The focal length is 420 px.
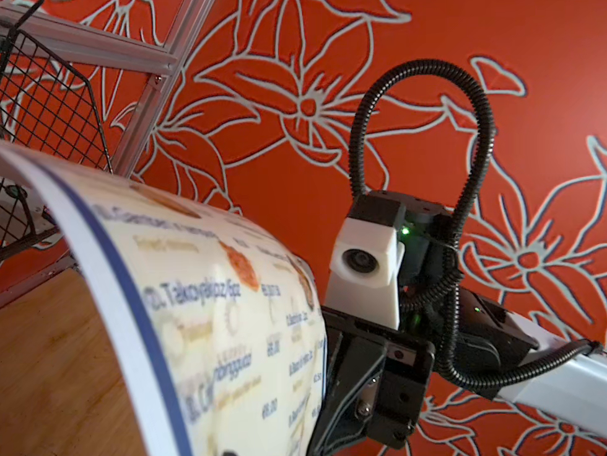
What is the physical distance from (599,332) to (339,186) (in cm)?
44.7

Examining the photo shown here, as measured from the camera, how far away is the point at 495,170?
70.6 cm

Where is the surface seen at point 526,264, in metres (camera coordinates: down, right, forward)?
(0.055, 0.333, 0.738)

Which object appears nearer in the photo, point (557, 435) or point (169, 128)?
point (169, 128)

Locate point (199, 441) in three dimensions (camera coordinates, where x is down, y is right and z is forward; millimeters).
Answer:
(34, -18, 68)

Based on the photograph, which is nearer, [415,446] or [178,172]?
[178,172]

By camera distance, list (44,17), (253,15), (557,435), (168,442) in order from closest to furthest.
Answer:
(168,442) → (44,17) → (253,15) → (557,435)

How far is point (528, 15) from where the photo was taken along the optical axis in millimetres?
652

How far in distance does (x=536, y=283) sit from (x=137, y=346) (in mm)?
785

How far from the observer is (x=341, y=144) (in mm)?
713

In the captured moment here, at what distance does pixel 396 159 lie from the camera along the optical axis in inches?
28.02

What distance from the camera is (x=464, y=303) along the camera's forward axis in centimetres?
38.7

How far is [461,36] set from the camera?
2.177ft

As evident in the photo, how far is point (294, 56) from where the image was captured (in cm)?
68.4

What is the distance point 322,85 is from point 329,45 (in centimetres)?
5.6

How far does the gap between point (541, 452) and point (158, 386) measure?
0.930m

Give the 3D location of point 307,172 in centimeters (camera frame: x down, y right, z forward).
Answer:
(-8.8, -0.1, 72.8)

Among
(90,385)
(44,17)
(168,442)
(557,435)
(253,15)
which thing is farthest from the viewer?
(557,435)

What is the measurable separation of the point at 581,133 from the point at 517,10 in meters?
0.185

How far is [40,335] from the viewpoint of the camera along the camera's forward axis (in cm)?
55.4

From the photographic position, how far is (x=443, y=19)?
2.165 ft

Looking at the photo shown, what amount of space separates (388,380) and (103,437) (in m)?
0.411
